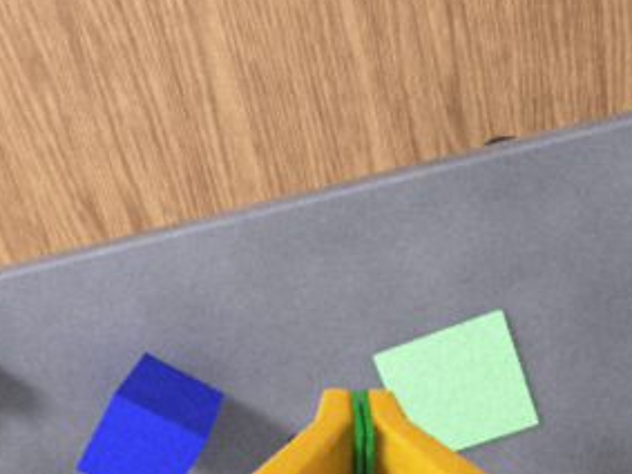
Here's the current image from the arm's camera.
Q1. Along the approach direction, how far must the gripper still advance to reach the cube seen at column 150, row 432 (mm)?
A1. It's 45 mm.

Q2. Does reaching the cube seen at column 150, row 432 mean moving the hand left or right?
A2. Should be left.

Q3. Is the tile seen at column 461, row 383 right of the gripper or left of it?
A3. Going by the photo, right.

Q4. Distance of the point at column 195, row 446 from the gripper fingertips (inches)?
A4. It's 3.1 in.

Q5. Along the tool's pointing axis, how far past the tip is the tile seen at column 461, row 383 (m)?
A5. 0.078 m or so.

